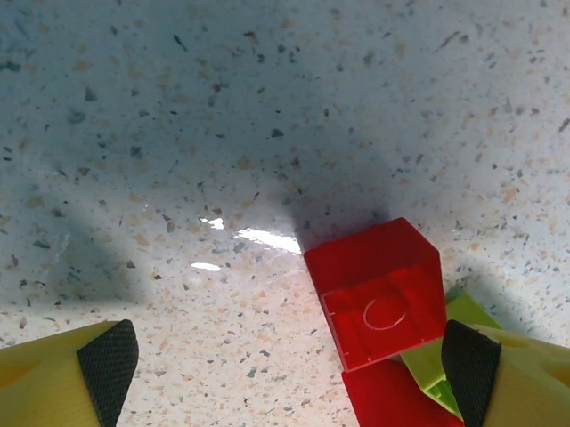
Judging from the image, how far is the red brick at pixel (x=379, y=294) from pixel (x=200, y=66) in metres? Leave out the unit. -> 0.071
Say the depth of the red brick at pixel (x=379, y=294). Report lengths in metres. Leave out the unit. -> 0.089
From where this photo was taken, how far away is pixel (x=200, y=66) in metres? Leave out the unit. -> 0.079
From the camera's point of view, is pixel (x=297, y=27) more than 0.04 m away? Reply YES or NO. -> YES.
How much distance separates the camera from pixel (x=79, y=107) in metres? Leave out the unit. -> 0.079
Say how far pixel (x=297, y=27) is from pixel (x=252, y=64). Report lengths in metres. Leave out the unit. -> 0.013
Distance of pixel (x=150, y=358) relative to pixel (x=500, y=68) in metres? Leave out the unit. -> 0.136
